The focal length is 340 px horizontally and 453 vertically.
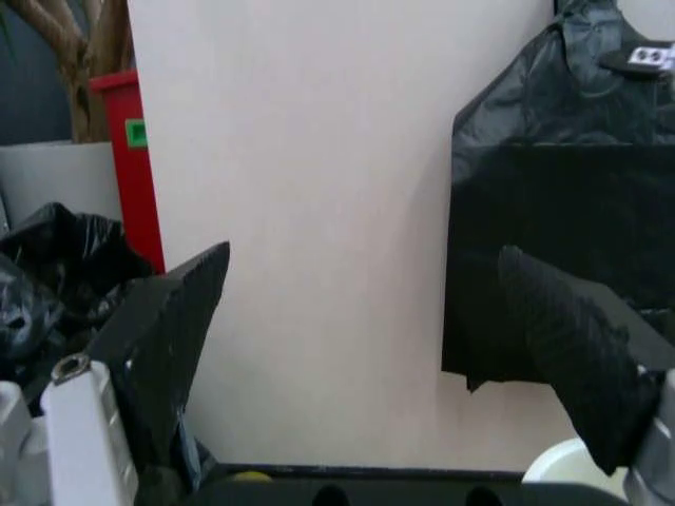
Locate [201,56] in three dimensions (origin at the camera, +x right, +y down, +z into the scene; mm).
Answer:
(-192, -213, 478)

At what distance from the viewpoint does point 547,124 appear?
0.40 m

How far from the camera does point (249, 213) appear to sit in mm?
512

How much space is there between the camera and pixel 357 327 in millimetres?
525

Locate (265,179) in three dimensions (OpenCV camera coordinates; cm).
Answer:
(-10.6, -8.5, 50.1)

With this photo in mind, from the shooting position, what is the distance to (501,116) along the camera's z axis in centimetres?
40.9

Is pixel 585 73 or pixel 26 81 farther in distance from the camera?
pixel 26 81

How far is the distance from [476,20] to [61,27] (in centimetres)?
87.2

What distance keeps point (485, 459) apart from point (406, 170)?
0.36 metres

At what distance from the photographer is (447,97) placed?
1.496 feet

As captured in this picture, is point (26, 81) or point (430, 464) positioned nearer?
point (430, 464)

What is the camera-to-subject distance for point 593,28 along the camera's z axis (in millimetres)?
388

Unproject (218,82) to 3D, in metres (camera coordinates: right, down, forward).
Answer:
(-0.169, -0.186, 0.482)

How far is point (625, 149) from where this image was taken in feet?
1.30

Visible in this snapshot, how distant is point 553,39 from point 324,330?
1.351 ft

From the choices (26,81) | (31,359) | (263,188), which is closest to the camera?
(31,359)

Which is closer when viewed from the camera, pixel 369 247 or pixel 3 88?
pixel 369 247

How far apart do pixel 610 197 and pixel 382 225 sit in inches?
10.89

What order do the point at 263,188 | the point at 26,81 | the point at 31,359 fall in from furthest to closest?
the point at 26,81 → the point at 263,188 → the point at 31,359

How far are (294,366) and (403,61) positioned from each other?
0.37 metres

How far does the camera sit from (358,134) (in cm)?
47.6

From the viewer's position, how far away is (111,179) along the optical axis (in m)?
0.69

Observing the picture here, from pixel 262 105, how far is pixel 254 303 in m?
0.22
